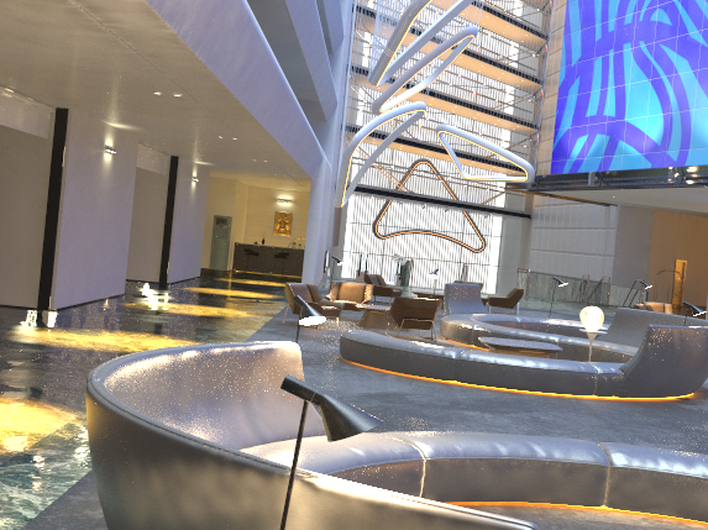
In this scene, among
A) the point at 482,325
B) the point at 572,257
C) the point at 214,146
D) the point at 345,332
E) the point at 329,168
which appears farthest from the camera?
the point at 572,257

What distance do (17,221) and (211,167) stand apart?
1546 centimetres

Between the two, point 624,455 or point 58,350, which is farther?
point 58,350

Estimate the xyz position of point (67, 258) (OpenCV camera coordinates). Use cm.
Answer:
(-500, -11, 1914)

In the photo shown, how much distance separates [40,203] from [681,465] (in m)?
13.6

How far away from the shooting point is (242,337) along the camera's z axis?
1712 centimetres

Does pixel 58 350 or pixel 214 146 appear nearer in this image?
pixel 58 350

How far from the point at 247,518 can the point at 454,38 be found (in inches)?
1178

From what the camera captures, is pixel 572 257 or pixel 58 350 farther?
pixel 572 257

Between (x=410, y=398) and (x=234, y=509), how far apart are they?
870cm

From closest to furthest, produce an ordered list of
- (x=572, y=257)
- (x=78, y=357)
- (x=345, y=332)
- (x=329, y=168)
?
(x=78, y=357), (x=345, y=332), (x=329, y=168), (x=572, y=257)

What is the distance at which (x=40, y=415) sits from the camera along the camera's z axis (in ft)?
30.1

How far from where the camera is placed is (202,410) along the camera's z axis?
21.2 ft

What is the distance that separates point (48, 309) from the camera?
1856 cm

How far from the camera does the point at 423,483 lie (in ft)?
23.4

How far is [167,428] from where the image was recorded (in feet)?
12.8

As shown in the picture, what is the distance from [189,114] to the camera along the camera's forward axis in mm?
17697

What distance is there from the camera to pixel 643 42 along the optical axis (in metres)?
38.1

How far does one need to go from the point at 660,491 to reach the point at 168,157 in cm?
2317

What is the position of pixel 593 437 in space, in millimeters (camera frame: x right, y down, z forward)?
(2326, 1677, 10660)

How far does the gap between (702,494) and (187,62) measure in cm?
723

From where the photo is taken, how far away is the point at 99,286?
853 inches

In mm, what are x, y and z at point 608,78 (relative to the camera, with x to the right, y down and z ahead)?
(9401, -6893, 40252)
